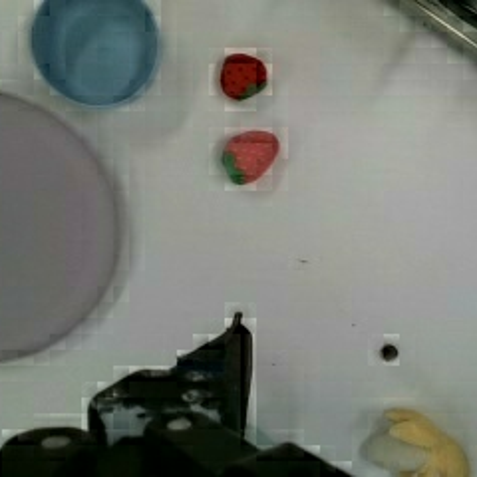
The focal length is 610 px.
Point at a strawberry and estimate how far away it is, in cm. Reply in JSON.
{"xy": [245, 70], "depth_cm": 57.7}
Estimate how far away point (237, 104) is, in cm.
59.2
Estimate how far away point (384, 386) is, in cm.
57.7
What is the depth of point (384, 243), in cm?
58.4
